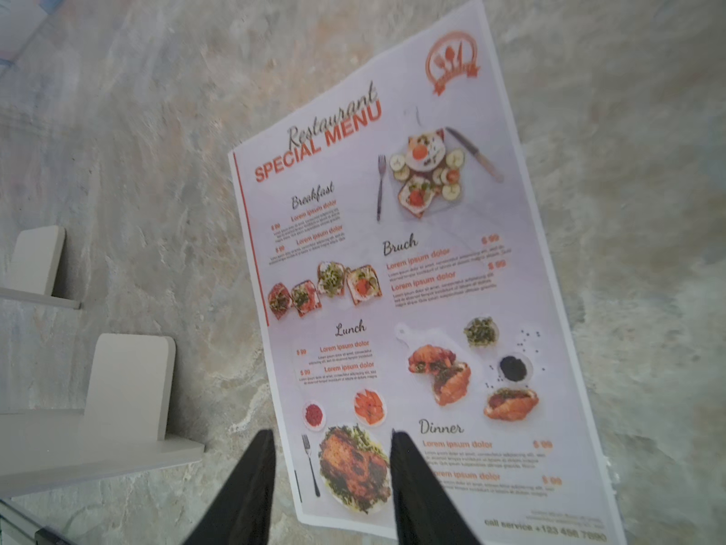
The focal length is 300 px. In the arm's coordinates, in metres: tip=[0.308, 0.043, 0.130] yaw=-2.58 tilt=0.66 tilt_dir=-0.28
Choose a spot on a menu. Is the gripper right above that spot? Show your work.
Menu: pixel (415, 324)
Spot straight below the gripper: (425, 357)
Error right in the picture ≈ -0.006 m
Error up in the picture ≈ 0.020 m
Picture right, in the arm's axes = (cos(yaw), sin(yaw)) = (cos(-2.58), sin(-2.58)) = (-0.846, -0.533)
Picture up, in the arm's axes = (-sin(yaw), cos(yaw)) = (0.533, -0.846)
Move = error right × picture right + error up × picture up = -0.006 × (-0.846, -0.533) + 0.020 × (0.533, -0.846) = (0.016, -0.014) m
Goal = tip + move = (0.308, 0.043) + (0.016, -0.014) = (0.324, 0.029) m
Distance to move = √(0.016² + (-0.014)²) = 0.021 m
Lined up (within 0.02 m)? 0.021 ≥ 0.02, so no
